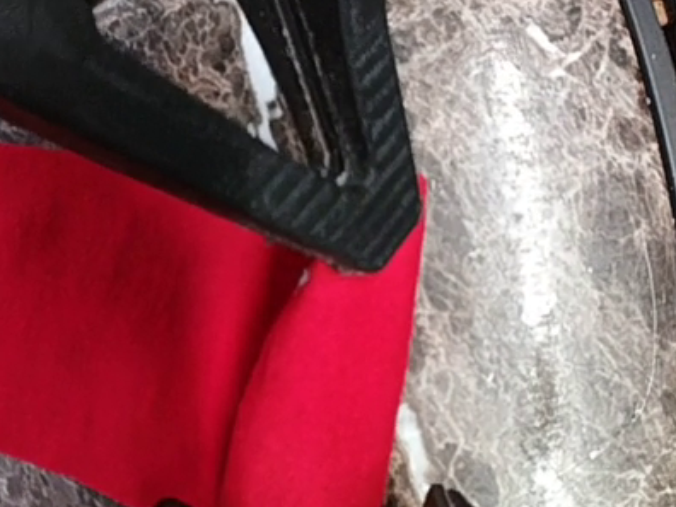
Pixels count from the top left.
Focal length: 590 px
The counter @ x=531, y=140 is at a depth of 13.2 cm.
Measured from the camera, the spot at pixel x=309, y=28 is 7.7 cm away.
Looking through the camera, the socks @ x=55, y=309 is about 12.8 cm away.
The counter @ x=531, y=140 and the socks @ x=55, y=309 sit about 12.0 cm from each other.
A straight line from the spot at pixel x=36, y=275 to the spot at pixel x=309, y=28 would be 9.4 cm long.
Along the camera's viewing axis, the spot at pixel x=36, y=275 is 12.9 cm out.
